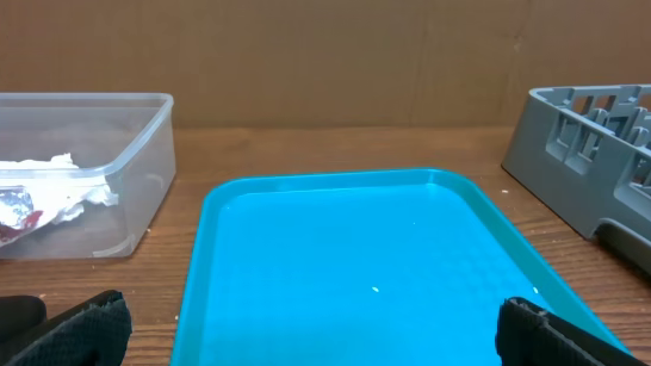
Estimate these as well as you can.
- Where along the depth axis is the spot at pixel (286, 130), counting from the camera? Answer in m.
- 0.609 meters
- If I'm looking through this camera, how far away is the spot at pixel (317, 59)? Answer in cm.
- 56.9 centimeters
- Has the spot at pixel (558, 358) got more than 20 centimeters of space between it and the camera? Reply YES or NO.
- NO
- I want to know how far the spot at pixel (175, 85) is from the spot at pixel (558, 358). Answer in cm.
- 59.7 centimeters
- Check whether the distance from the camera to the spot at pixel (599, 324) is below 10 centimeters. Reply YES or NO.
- NO
